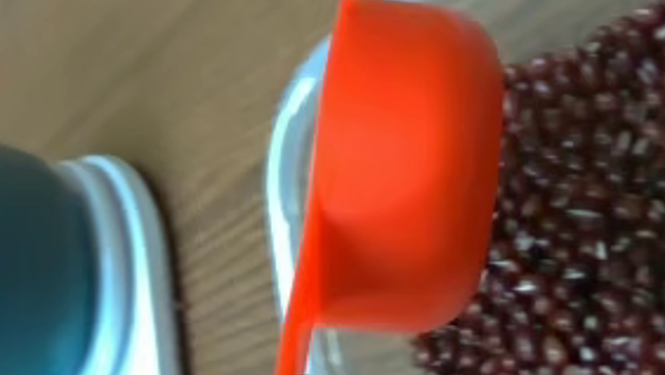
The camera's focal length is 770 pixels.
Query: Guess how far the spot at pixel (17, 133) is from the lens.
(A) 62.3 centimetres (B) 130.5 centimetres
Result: A
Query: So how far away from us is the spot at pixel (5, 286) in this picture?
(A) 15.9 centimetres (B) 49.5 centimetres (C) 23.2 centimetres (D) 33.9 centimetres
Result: D
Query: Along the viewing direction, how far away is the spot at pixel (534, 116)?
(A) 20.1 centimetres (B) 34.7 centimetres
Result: A
